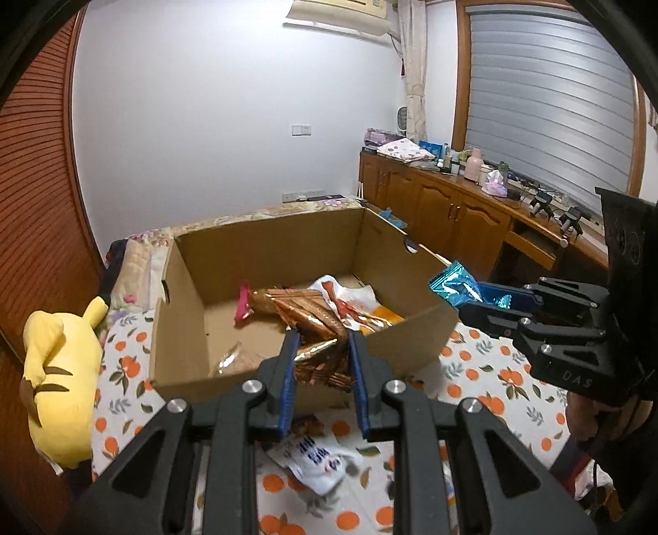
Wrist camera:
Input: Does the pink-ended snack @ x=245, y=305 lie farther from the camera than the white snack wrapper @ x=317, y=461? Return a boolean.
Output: true
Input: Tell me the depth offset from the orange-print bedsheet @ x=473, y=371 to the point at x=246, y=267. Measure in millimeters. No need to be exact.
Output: 87 millimetres
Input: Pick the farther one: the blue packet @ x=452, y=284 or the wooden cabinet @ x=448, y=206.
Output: the wooden cabinet
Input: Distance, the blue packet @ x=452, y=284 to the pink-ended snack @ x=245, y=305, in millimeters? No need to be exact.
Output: 282 millimetres
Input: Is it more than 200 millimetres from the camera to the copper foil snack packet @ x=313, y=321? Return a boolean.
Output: false
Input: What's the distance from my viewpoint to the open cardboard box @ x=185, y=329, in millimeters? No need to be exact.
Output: 246 millimetres
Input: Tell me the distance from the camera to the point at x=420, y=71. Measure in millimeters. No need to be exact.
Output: 1527 millimetres
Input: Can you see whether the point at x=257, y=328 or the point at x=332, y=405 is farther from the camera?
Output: the point at x=257, y=328
